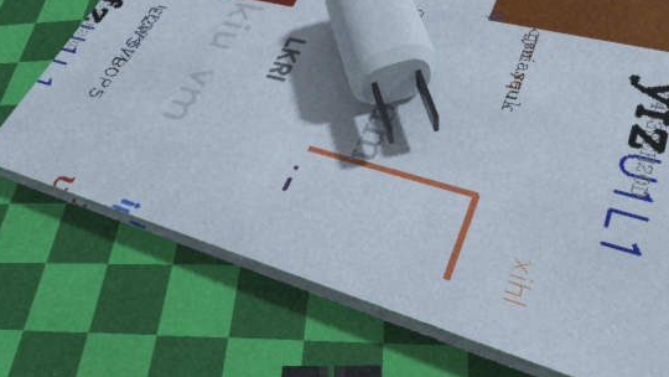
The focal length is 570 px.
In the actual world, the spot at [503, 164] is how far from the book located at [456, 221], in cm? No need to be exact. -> 2 cm.
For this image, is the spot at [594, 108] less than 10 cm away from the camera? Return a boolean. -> False
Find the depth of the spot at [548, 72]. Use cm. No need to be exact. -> 17 cm.
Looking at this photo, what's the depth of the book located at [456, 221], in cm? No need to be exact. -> 15 cm.
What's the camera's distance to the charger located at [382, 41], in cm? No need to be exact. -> 16 cm.
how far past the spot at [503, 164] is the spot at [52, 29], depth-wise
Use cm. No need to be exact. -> 8 cm.
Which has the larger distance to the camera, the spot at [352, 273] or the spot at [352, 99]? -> The spot at [352, 99].
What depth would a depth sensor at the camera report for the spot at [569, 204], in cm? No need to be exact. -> 15 cm.
